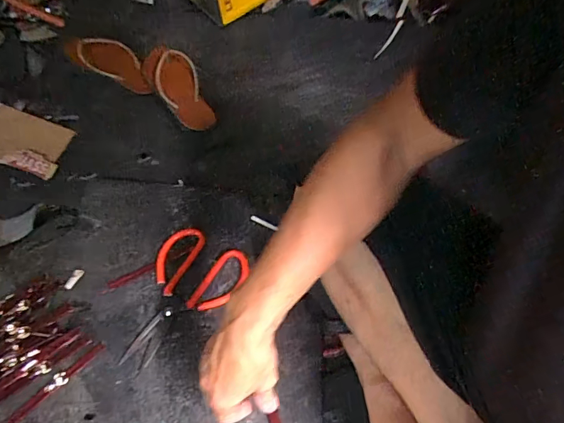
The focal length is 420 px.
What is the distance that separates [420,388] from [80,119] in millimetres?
777

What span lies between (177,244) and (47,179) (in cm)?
33.0

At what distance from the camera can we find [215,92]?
2.890 feet

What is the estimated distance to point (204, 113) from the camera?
0.875m

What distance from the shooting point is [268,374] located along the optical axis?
0.424 meters

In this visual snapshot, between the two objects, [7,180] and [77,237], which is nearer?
[77,237]

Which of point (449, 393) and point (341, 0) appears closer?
point (449, 393)

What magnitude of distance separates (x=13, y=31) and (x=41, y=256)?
595mm

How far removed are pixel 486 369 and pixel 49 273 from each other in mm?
603

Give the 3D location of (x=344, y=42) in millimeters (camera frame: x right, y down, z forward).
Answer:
(132, -360, 903)

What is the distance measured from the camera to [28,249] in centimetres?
68.4

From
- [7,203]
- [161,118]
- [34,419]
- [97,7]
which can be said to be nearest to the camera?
[34,419]

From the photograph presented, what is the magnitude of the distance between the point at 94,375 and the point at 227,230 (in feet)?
0.910

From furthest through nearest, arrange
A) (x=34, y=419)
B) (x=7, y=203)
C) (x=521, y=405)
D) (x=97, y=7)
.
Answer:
(x=97, y=7) → (x=7, y=203) → (x=34, y=419) → (x=521, y=405)

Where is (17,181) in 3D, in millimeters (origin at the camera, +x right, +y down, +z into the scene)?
(-488, -54, 762)

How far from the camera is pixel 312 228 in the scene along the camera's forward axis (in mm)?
395

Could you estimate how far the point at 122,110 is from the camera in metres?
0.912

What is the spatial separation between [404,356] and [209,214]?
1.208ft

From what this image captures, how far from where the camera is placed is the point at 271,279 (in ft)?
1.274

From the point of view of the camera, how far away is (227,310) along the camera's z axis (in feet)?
1.344

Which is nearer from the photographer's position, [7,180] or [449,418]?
[449,418]

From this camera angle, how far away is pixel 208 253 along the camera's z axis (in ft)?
2.167

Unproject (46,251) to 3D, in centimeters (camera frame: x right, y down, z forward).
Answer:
(-37.8, 6.4, 66.3)
